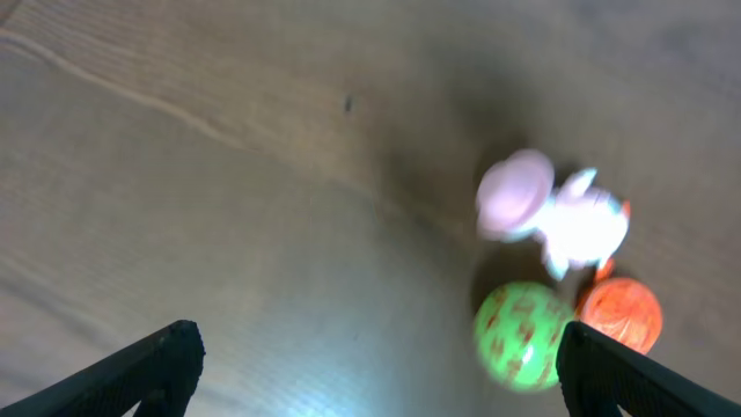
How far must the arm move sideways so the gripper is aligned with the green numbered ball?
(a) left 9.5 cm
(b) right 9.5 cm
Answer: b
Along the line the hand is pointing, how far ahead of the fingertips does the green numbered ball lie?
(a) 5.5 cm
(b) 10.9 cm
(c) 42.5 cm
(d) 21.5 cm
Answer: b
